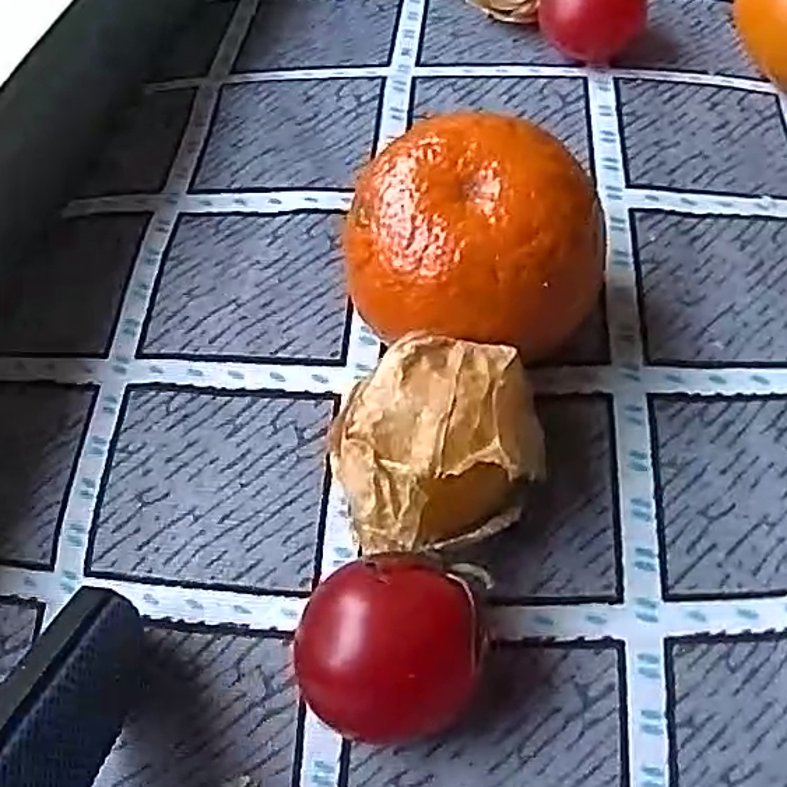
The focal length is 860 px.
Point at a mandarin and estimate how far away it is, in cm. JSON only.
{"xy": [473, 228], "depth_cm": 11.5}
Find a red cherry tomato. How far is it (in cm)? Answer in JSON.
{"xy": [387, 645], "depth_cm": 9.2}
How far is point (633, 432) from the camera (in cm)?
12.9
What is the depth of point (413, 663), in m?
0.092
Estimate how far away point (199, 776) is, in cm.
9.9
